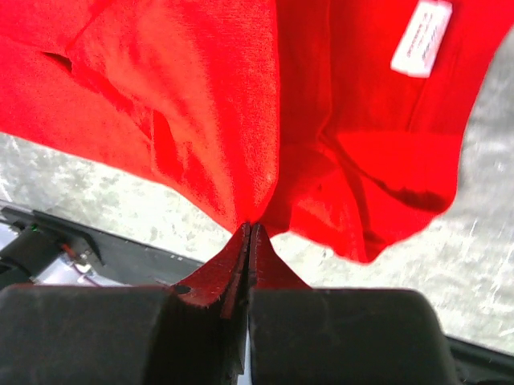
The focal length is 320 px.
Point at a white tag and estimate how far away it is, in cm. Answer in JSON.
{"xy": [418, 47], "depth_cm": 12.5}
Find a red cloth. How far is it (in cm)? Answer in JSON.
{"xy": [332, 147], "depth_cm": 18.7}
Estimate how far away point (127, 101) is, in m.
0.229
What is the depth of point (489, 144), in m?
0.158
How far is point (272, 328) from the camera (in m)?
0.031
